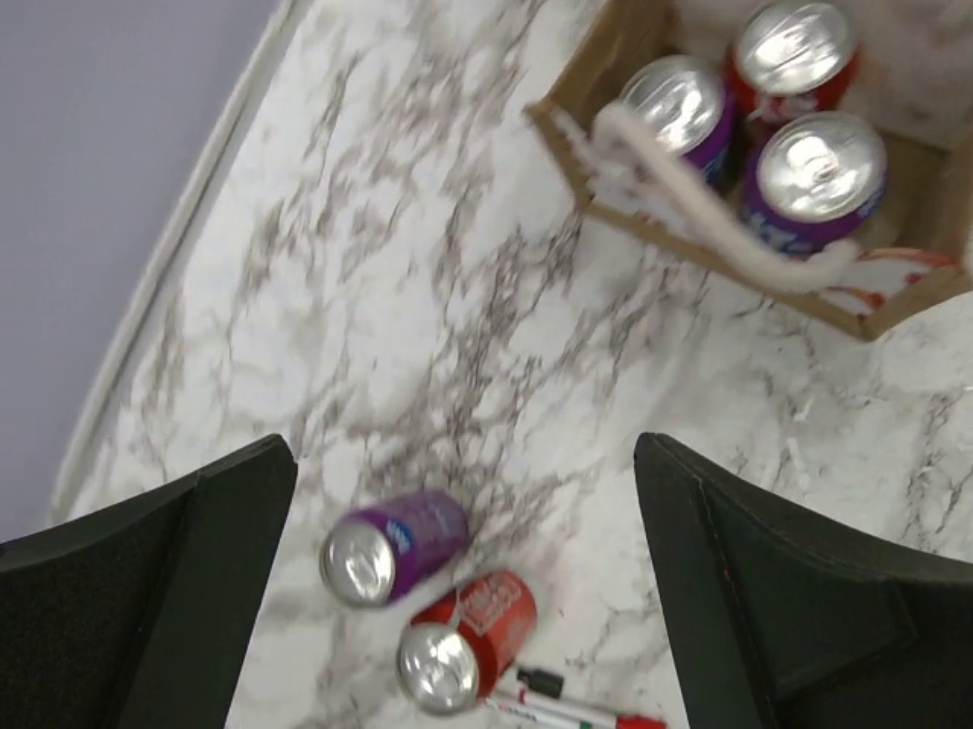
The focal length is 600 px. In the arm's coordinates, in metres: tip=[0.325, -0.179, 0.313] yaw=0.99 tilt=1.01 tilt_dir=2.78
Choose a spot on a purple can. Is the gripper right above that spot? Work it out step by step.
Purple can: at (386, 545)
Spot straight below the gripper: (616, 436)
Gap right in the image: about -0.125 m
Gap up in the image: about -0.064 m
Image right, in the arm's axes = (cos(yaw), sin(yaw)) = (cos(0.99), sin(0.99)) = (0.549, 0.836)
Image up, in the arm's axes = (-sin(yaw), cos(yaw)) = (-0.836, 0.549)
Move = gap right * image right + gap up * image up = -0.125 * (0.549, 0.836) + (-0.064) * (-0.836, 0.549) = (-0.015, -0.140) m
New position = tip + move = (0.325, -0.179) + (-0.015, -0.140) = (0.310, -0.319) m
Distance to move = sqrt((-0.015)^2 + (-0.140)^2) = 0.141 m
Lined up (within 0.02 m)? 0.141 >= 0.02, so no
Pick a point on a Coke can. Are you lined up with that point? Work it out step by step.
Coke can: at (458, 646)
Spot straight below the gripper: (616, 436)
Gap right in the image: about -0.079 m
Gap up in the image: about -0.119 m
Image right, in the arm's axes = (cos(yaw), sin(yaw)) = (cos(0.99), sin(0.99)) = (0.549, 0.836)
Image up, in the arm's axes = (-sin(yaw), cos(yaw)) = (-0.836, 0.549)
Move = gap right * image right + gap up * image up = -0.079 * (0.549, 0.836) + (-0.119) * (-0.836, 0.549) = (0.056, -0.131) m
New position = tip + move = (0.325, -0.179) + (0.056, -0.131) = (0.381, -0.310) m
Distance to move = sqrt(0.056^2 + (-0.131)^2) = 0.142 m
Lined up (within 0.02 m)? 0.142 >= 0.02, so no
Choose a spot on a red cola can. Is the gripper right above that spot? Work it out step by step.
Red cola can: at (792, 61)
Spot straight below the gripper: (616, 436)
Gap right in the image: about 0.109 m
Gap up in the image: about 0.186 m
Image right, in the arm's axes = (cos(yaw), sin(yaw)) = (cos(0.99), sin(0.99)) = (0.549, 0.836)
Image up, in the arm's axes = (-sin(yaw), cos(yaw)) = (-0.836, 0.549)
Move = gap right * image right + gap up * image up = 0.109 * (0.549, 0.836) + 0.186 * (-0.836, 0.549) = (-0.096, 0.193) m
New position = tip + move = (0.325, -0.179) + (-0.096, 0.193) = (0.229, 0.014) m
Distance to move = sqrt((-0.096)^2 + 0.193^2) = 0.216 m
Lined up (within 0.02 m)? 0.216 >= 0.02, so no
